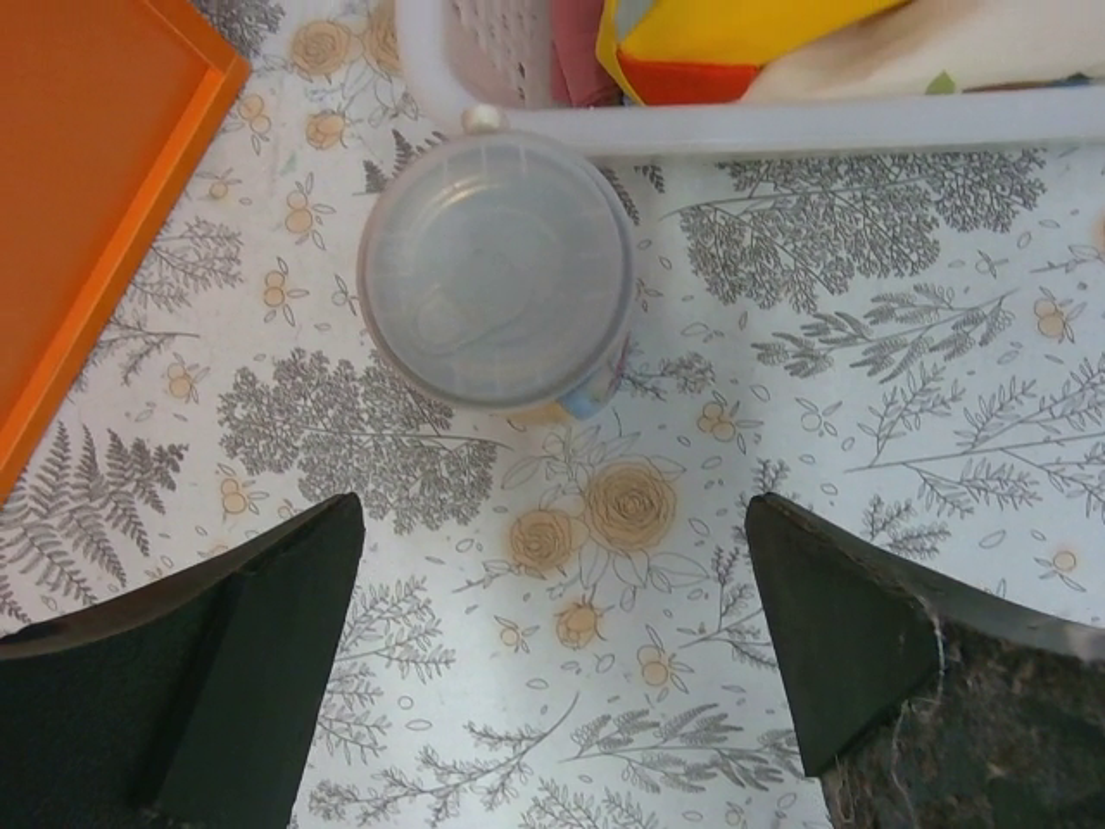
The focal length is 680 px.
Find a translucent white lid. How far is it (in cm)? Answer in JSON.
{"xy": [496, 268], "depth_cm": 15.4}
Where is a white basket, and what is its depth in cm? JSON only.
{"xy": [470, 52], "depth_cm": 21.4}
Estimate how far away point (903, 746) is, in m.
0.08
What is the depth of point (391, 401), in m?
0.30
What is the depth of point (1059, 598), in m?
0.27
